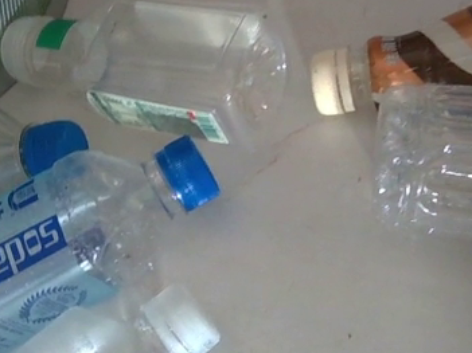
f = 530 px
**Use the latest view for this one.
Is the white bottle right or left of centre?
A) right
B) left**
B

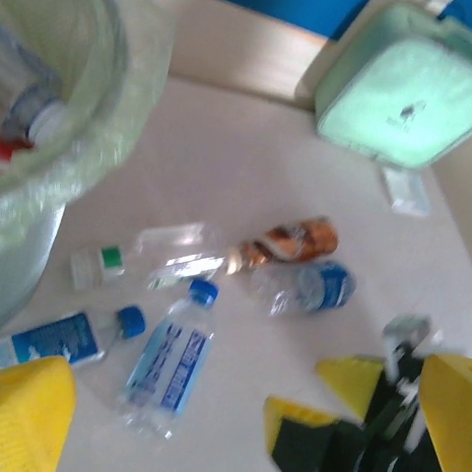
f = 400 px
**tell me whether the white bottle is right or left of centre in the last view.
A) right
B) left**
A

